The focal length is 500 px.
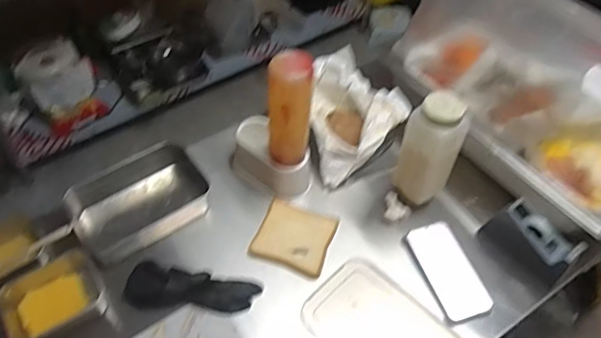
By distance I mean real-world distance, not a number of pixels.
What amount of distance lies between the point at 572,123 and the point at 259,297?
2.163 ft

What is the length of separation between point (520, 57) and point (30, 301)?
3.238ft

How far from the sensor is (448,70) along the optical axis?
1.055m

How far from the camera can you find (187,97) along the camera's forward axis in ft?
8.044

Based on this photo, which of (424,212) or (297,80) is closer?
(297,80)

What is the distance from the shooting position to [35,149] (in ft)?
7.377

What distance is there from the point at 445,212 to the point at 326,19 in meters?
2.058

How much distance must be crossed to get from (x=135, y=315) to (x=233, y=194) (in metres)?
0.272

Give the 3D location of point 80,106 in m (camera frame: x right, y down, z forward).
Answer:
(-1.022, -0.292, 2.243)

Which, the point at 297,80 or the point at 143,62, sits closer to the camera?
the point at 297,80

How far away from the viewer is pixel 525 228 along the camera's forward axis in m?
0.817

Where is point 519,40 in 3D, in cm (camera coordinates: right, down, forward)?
(41.8, -24.7, 97.7)

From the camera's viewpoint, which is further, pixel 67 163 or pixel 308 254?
pixel 67 163

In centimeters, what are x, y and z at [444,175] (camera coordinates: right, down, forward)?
(24.4, 1.0, 86.9)

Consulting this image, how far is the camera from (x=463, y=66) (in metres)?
1.043

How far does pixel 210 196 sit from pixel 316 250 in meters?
0.226

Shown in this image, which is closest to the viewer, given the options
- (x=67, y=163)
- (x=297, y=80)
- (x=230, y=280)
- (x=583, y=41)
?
(x=297, y=80)

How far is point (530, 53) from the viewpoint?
38.55 inches

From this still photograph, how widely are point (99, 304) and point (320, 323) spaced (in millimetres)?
340

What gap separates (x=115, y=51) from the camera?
7.749 ft

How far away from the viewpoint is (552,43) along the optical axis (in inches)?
36.73

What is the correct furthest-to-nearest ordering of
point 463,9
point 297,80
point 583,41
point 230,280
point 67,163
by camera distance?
point 67,163
point 463,9
point 583,41
point 230,280
point 297,80

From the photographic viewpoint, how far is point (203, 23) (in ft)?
7.688
